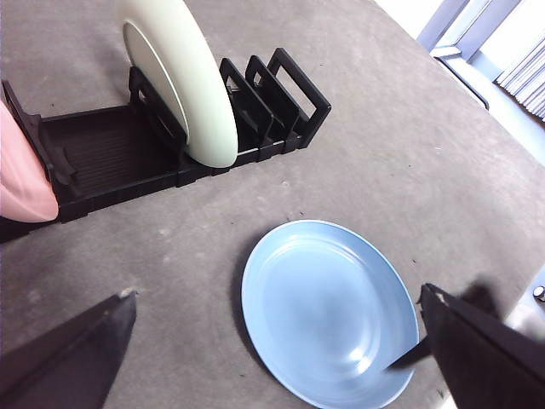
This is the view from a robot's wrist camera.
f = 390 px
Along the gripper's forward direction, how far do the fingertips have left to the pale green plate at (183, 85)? 224 millimeters or so.
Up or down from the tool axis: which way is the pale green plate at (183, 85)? Move the gripper up.
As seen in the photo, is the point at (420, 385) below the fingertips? Yes.
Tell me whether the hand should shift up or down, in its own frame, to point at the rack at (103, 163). To aim directly at the rack at (103, 163), the end effector must shift, in its own frame, down.
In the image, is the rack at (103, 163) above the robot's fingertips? Yes.
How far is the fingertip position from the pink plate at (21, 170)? The gap is 325 millimeters.
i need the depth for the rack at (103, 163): Somewhere near 411 millimeters.
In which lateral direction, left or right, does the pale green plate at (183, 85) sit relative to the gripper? My answer: left.
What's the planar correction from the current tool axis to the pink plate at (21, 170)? It's 230 millimeters to the left and 22 millimeters down.
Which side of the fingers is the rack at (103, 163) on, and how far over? Maybe 187 millimeters to the left.
